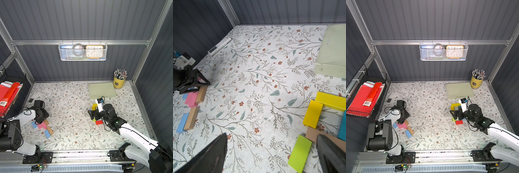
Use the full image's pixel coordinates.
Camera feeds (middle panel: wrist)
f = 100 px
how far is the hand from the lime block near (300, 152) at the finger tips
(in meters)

0.145

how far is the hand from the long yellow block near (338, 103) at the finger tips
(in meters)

0.206

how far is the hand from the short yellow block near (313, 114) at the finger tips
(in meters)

0.169

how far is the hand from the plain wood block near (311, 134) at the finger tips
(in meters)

0.154

